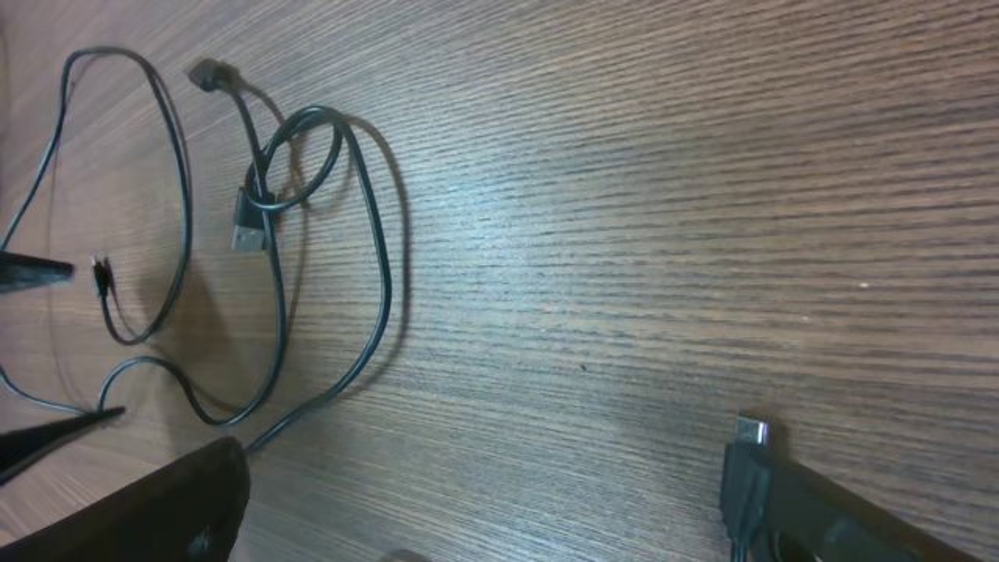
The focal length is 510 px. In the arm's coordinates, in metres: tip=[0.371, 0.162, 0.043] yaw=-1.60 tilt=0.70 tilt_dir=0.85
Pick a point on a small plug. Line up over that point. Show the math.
Small plug: at (99, 266)
Spot straight below the gripper: (602, 404)
Gap right in the picture: about -0.356 m
Gap up in the picture: about 0.040 m
Picture right, in the arm's axes = (cos(yaw), sin(yaw)) = (cos(-1.60), sin(-1.60)) = (-0.029, -1.000)
Picture up, in the arm's axes = (-sin(yaw), cos(yaw)) = (1.000, -0.029)
Move = gap right * picture right + gap up * picture up = -0.356 * (-0.029, -1.000) + 0.040 * (1.000, -0.029) = (0.050, 0.355) m
Goal = tip + move = (0.371, 0.162) + (0.050, 0.355) = (0.421, 0.517) m
Length of the move = sqrt(0.050^2 + 0.355^2) = 0.359 m
Lined up to begin with (within 0.02 m)? 0.359 >= 0.02, so no
